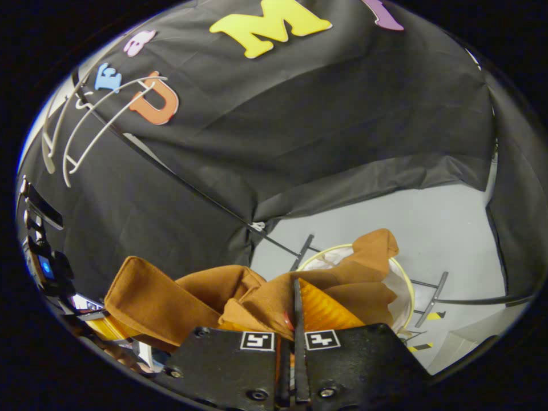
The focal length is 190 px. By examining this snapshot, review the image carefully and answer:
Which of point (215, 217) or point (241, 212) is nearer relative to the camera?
point (215, 217)

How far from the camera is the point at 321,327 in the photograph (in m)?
0.075

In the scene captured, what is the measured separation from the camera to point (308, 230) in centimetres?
119.6

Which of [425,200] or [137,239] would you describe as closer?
[425,200]

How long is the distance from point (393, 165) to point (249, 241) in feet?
3.482

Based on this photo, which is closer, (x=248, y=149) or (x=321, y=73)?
(x=321, y=73)

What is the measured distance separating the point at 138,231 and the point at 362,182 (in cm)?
143.2

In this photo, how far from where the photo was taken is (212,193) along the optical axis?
3.830 feet

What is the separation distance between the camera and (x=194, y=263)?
125.9cm

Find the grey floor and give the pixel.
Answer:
(451, 228)

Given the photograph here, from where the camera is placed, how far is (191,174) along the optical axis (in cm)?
103.0

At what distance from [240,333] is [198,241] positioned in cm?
123.7

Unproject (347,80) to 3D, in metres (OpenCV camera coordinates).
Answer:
(0.260, -0.532, 0.487)

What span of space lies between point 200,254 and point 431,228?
4.905 feet

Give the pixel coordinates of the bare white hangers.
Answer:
(85, 131)

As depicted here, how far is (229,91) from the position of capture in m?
0.581

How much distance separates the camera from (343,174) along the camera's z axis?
983mm

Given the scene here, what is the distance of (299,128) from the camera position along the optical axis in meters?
0.730

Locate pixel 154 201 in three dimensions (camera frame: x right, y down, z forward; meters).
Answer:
(-0.676, -0.032, 0.886)
